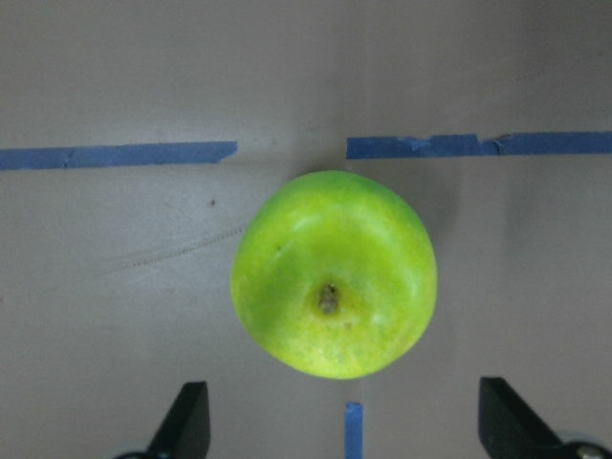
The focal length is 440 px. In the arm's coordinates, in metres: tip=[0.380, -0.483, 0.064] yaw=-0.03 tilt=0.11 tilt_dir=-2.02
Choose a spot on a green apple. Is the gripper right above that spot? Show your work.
Green apple: at (335, 279)
Spot straight below the gripper: (339, 375)
Gap right in the image: about -0.001 m
Gap up in the image: about 0.039 m
Image right, in the arm's axes = (cos(yaw), sin(yaw)) = (cos(-0.03), sin(-0.03)) = (1.000, -0.030)
Image up, in the arm's axes = (-sin(yaw), cos(yaw)) = (0.030, 1.000)
Move = gap right * image right + gap up * image up = -0.001 * (1.000, -0.030) + 0.039 * (0.030, 1.000) = (0.000, 0.039) m
Target = tip + move = (0.380, -0.483) + (0.000, 0.039) = (0.380, -0.444) m
Length of the move = sqrt(0.000^2 + 0.039^2) = 0.039 m
Lined up (within 0.02 m)? 0.039 >= 0.02, so no
